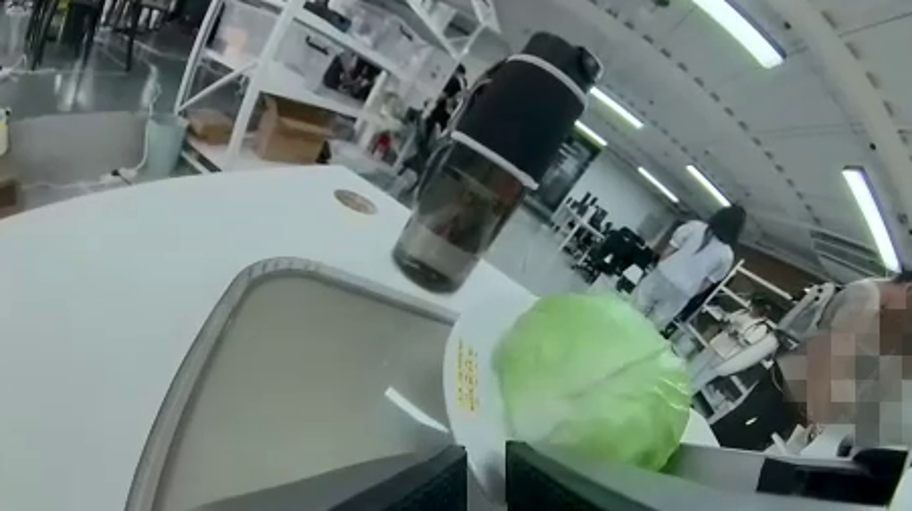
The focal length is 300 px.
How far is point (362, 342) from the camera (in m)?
0.192
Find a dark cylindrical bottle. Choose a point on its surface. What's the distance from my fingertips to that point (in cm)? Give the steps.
Where the fingertips would meet: pixel (511, 430), depth ≈ 11.0 cm
Dark cylindrical bottle: pixel (514, 122), depth ≈ 22.3 cm
Forward = object depth - fingertip depth = 22.3 - 11.0 = 11.3 cm
Right of the fingertips ≈ 1.1 cm
Down from the fingertips ≈ -18.6 cm
Straight-line distance = √(forward² + right² + down²) = √(11.3² + 1.1² + (-18.6)²) = 21.8 cm
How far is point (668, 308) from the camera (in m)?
2.010
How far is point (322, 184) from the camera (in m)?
0.344
